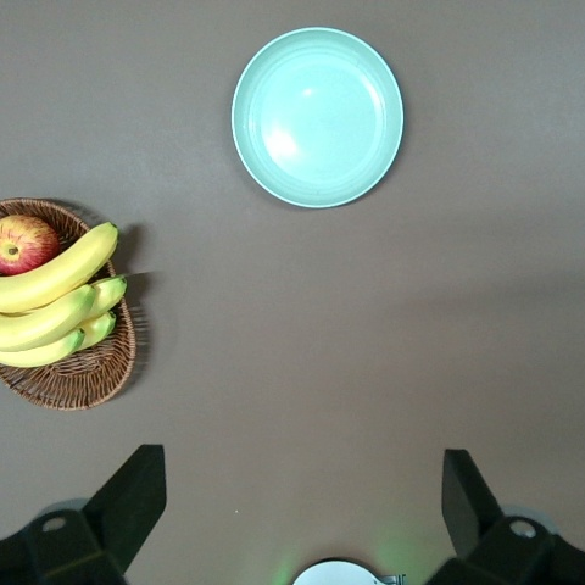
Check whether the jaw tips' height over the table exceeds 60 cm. No.
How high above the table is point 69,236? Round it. 2 cm.
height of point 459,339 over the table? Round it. 0 cm.
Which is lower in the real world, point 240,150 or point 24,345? Point 240,150.
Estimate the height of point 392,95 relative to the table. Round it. 2 cm.
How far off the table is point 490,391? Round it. 0 cm.
